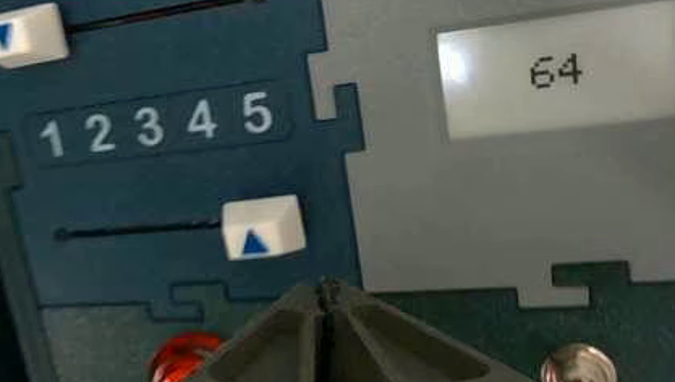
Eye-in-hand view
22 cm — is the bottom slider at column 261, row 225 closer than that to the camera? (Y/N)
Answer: Y
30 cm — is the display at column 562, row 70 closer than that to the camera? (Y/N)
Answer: Y
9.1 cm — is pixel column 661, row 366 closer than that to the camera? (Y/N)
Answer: N
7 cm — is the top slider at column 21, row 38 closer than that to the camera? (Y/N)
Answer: N
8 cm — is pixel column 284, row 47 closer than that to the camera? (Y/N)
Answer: N
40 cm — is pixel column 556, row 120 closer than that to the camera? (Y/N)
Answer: Y
